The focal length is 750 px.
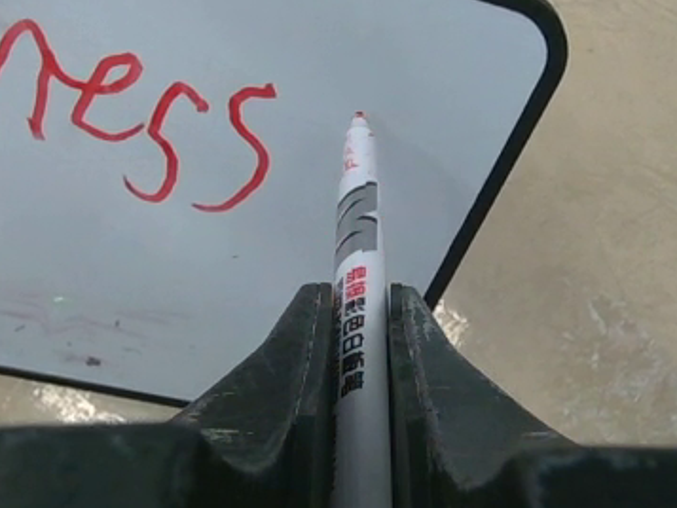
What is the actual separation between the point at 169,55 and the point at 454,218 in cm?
10.2

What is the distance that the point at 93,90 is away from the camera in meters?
0.213

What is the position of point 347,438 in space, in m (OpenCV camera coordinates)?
(0.001, 0.026, 0.105)

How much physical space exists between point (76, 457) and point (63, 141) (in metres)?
0.208

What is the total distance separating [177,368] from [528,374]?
15.4 centimetres

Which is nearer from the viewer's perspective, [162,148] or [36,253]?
[162,148]

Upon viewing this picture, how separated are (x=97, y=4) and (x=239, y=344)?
0.140m

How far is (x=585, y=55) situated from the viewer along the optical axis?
349 mm

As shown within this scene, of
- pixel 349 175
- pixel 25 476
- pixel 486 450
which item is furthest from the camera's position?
pixel 349 175

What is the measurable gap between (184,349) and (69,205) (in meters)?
0.077

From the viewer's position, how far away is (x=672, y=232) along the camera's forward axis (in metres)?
0.346

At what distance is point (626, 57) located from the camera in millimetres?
350

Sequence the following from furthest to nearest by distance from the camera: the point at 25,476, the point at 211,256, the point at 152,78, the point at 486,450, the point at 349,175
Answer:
the point at 211,256, the point at 152,78, the point at 349,175, the point at 486,450, the point at 25,476

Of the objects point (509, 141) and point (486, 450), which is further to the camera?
point (509, 141)

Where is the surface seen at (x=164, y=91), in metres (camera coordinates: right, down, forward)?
(-0.050, -0.046, 0.212)

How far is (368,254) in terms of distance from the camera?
14.6 centimetres

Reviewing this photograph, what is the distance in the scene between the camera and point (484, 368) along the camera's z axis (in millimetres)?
337

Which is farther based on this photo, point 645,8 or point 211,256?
point 645,8

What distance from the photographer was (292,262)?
0.846 feet

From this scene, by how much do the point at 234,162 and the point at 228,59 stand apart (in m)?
0.036

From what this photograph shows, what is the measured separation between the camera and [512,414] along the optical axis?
0.281 ft

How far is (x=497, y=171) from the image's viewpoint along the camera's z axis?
228 millimetres

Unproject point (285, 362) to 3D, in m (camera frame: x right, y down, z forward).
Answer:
(-0.007, 0.015, 0.103)
